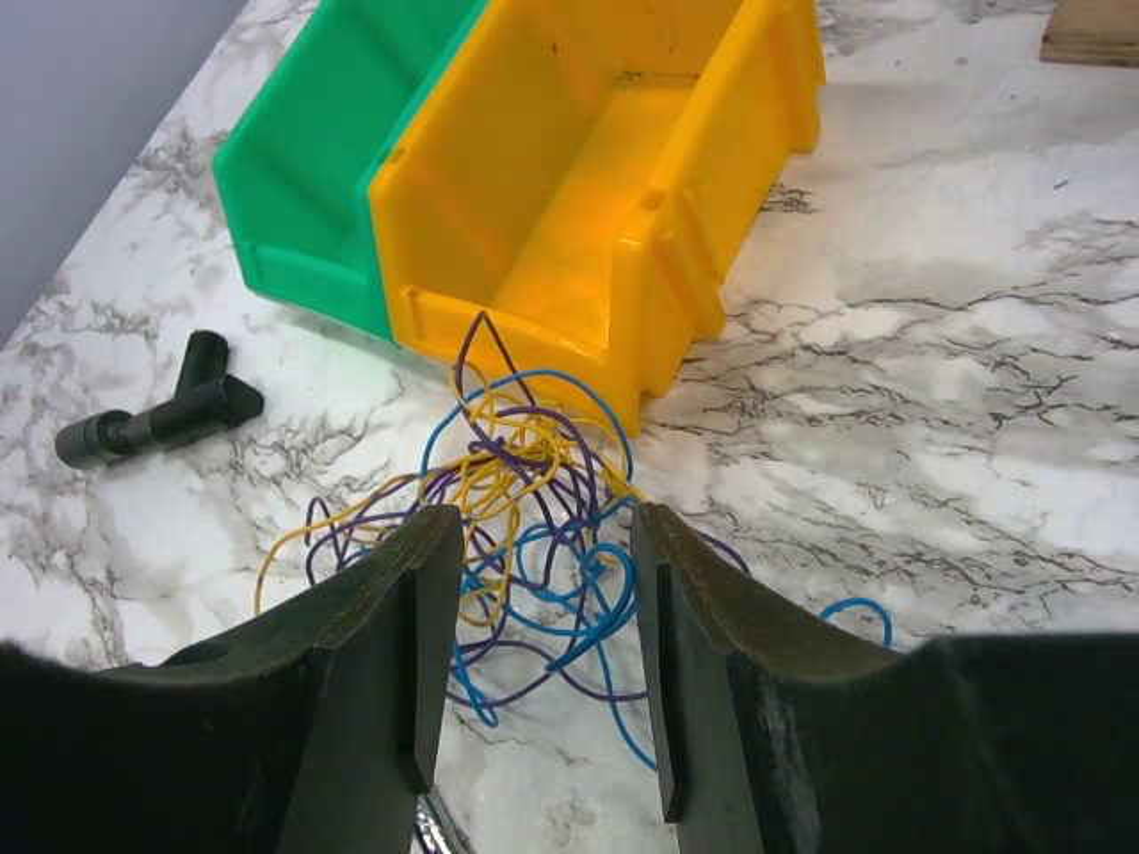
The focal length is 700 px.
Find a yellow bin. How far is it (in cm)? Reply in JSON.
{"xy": [575, 185], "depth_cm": 32.3}
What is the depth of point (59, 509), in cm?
40.7
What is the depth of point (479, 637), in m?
0.256
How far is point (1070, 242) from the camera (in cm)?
22.3
